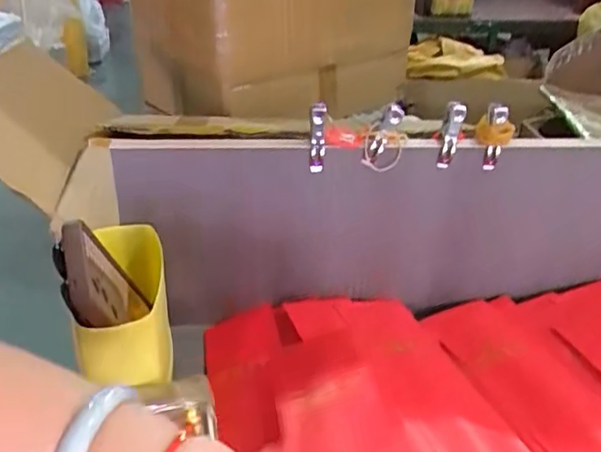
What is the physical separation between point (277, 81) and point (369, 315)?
0.528 meters

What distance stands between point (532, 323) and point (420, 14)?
5.789 feet

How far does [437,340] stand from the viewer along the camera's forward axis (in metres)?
0.547

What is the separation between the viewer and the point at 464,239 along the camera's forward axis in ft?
1.906

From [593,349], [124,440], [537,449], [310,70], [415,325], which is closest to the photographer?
[124,440]

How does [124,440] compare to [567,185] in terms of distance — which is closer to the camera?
[124,440]

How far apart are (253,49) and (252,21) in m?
0.068

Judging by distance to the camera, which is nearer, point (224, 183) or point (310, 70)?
point (224, 183)

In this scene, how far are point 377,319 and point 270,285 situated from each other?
131mm

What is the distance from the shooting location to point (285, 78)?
0.965 meters

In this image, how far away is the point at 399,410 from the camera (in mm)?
444

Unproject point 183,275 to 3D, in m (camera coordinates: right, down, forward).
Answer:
(-0.124, 0.052, 0.622)

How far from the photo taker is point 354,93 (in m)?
1.116

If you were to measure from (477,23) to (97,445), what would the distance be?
2235 millimetres

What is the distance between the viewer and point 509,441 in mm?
440

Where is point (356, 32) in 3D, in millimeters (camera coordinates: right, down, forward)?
(94, -325, 983)

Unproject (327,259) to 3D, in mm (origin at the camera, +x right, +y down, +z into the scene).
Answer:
(28, 35, 609)

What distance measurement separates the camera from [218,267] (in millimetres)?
619

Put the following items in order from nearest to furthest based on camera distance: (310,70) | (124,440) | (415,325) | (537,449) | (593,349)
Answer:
1. (124,440)
2. (537,449)
3. (593,349)
4. (415,325)
5. (310,70)

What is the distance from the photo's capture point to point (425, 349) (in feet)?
1.731

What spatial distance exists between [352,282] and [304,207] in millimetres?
105

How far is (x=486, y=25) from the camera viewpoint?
2206 millimetres

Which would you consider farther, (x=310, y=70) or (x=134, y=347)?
(x=310, y=70)
